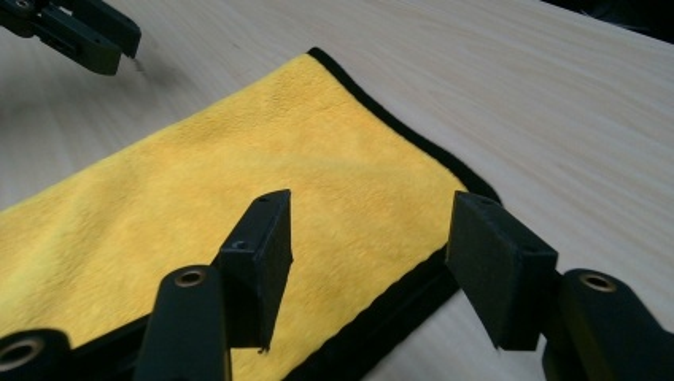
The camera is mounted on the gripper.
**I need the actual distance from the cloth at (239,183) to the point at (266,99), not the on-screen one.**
7 cm

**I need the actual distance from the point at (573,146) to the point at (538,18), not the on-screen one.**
17 cm

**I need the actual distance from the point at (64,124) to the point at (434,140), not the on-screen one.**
28 cm

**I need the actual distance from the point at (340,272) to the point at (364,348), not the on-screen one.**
4 cm

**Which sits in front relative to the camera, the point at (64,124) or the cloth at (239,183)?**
the cloth at (239,183)

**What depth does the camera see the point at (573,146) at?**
22 cm

